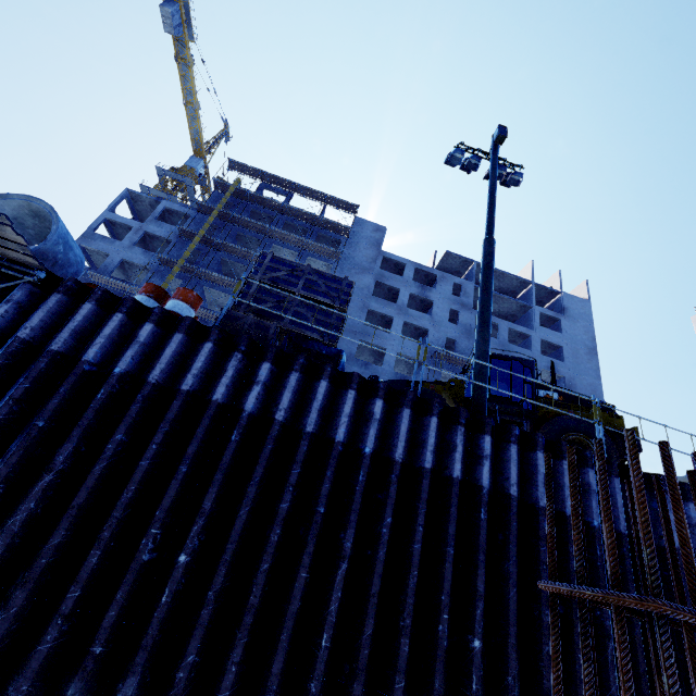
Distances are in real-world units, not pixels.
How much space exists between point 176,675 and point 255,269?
6687mm

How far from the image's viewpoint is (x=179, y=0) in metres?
41.0

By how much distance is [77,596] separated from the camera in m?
4.00

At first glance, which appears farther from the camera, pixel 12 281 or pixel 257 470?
pixel 12 281

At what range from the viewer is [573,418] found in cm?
933

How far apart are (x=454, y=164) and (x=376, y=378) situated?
29.3ft

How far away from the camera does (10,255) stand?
527cm

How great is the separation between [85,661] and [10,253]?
5.52 metres

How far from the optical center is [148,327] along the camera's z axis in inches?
223

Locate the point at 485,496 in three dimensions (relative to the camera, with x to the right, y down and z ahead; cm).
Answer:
(220, 237, 555)

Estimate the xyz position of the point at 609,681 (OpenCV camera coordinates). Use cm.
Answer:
(356, 454, 474)

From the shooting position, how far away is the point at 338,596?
452 centimetres

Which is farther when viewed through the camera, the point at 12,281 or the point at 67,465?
the point at 12,281

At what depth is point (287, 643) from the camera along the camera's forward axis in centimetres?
420

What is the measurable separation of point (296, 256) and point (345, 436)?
119 ft

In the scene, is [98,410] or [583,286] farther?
[583,286]

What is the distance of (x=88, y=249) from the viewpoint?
112ft

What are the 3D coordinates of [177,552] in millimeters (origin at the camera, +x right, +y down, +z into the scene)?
(-2159, 2600, 4414)

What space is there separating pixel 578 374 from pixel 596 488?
38.8 meters

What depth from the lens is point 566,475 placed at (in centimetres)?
603

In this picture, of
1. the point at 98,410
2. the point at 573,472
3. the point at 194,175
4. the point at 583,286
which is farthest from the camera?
the point at 194,175

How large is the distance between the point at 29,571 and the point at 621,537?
8365 mm

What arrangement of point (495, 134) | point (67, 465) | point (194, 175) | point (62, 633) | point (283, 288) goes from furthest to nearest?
point (194, 175) > point (495, 134) > point (283, 288) > point (67, 465) > point (62, 633)
